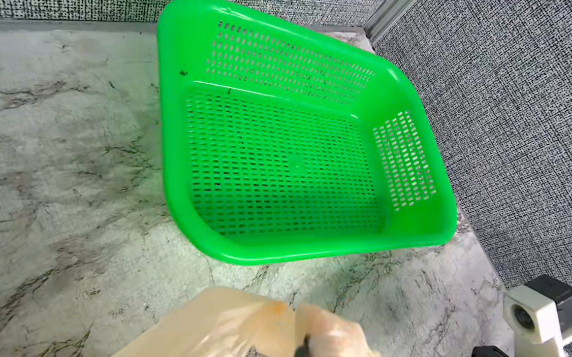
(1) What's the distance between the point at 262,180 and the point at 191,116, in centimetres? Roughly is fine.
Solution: 11 centimetres
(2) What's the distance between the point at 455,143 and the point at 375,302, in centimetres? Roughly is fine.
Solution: 40 centimetres
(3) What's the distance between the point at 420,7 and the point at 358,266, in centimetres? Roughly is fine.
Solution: 51 centimetres
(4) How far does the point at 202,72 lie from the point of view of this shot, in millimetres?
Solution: 408 millimetres
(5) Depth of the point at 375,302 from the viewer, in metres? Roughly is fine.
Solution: 0.44 metres
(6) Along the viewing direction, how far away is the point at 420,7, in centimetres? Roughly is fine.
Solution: 66 centimetres
